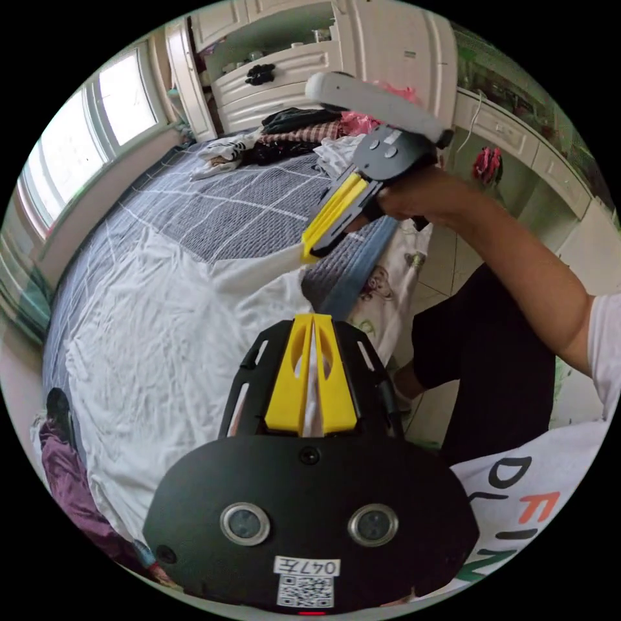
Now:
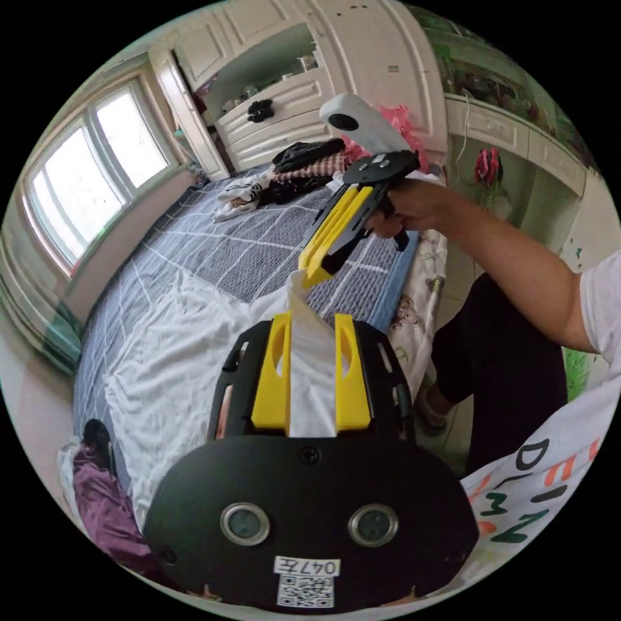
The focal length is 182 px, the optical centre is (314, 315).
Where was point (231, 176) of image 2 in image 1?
[217, 137]
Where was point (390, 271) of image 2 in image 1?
[366, 239]
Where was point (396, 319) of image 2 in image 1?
[366, 290]
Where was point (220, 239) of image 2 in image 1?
[193, 196]
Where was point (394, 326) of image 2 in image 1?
[363, 297]
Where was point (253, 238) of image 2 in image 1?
[226, 196]
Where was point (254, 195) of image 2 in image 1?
[236, 154]
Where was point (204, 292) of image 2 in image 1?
[165, 248]
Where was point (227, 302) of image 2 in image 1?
[186, 259]
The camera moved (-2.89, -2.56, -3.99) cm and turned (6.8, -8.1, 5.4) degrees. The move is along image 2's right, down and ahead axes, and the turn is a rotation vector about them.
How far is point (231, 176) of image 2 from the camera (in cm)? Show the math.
Same point in image 1: (217, 137)
Lens distortion: too large to triangulate
Depth by eye ~ 125.5 cm
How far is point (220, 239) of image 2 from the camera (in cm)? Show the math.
Same point in image 1: (193, 196)
Lens distortion: too large to triangulate
Depth by eye ~ 67.6 cm
